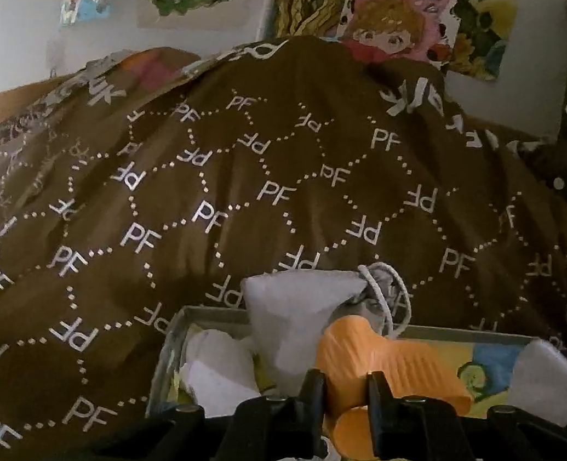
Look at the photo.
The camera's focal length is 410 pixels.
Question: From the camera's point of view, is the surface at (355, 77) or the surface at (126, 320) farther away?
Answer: the surface at (355, 77)

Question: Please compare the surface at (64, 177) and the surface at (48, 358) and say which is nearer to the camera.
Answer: the surface at (48, 358)

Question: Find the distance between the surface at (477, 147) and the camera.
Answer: 19.0 inches

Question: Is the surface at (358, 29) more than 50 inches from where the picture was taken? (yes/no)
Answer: no

